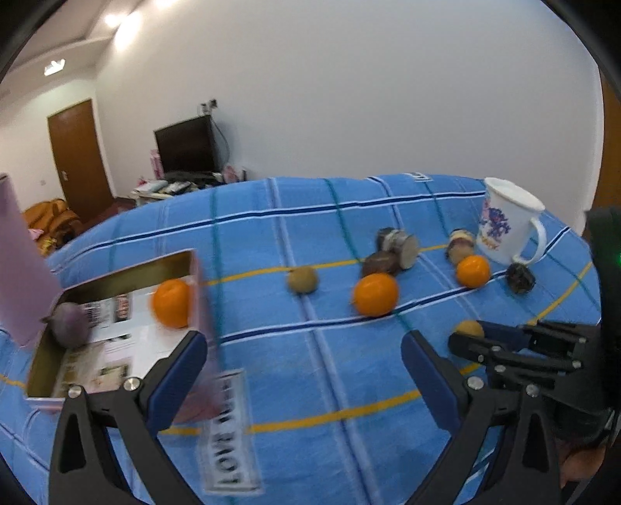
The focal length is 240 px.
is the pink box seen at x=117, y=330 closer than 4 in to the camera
no
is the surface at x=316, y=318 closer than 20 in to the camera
yes
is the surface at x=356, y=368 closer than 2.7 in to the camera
no
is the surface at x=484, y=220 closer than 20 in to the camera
yes
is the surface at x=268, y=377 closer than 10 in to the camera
yes
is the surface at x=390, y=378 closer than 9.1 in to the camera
yes
